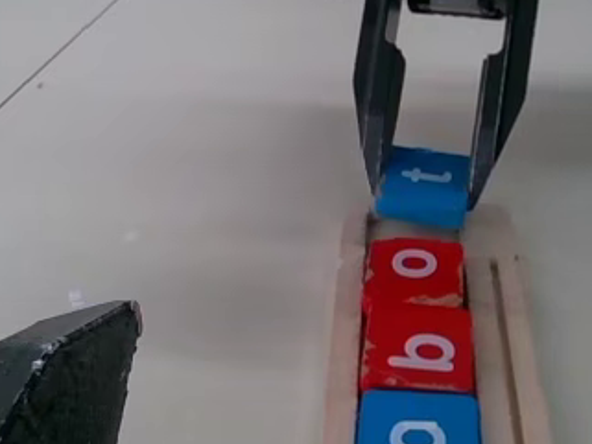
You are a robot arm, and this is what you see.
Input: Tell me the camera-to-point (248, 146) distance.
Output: 30.3 centimeters.
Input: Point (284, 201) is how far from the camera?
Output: 27.1 centimeters.
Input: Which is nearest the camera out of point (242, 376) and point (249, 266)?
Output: Point (242, 376).
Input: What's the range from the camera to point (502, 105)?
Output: 24.1 centimeters.
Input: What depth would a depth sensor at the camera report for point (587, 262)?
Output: 23.8 centimeters.
